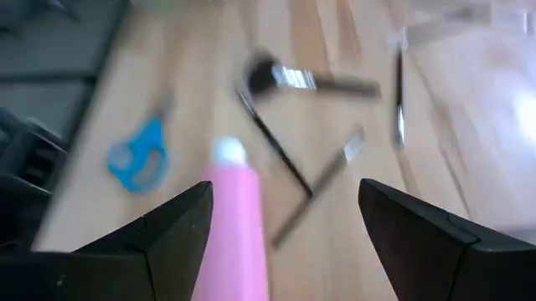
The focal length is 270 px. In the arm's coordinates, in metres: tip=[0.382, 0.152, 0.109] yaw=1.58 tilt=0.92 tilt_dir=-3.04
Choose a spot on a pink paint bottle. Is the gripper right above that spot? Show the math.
Pink paint bottle: pixel (233, 272)
Spot straight below the gripper: (298, 256)
Error right in the image ≈ -0.040 m
Error up in the image ≈ -0.018 m
Image right, in the arm's axes = (cos(yaw), sin(yaw)) = (cos(1.58), sin(1.58)) = (-0.009, 1.000)
Image up, in the arm's axes = (-sin(yaw), cos(yaw)) = (-1.000, -0.009)
Move = error right * image right + error up * image up = -0.040 * (-0.009, 1.000) + (-0.018) * (-1.000, -0.009) = (0.018, -0.040) m
Target = tip + move = (0.382, 0.152) + (0.018, -0.040) = (0.400, 0.112) m
Length of the move = sqrt(0.018^2 + (-0.040)^2) = 0.044 m
Lined up (within 0.02 m)? 0.044 >= 0.02, so no
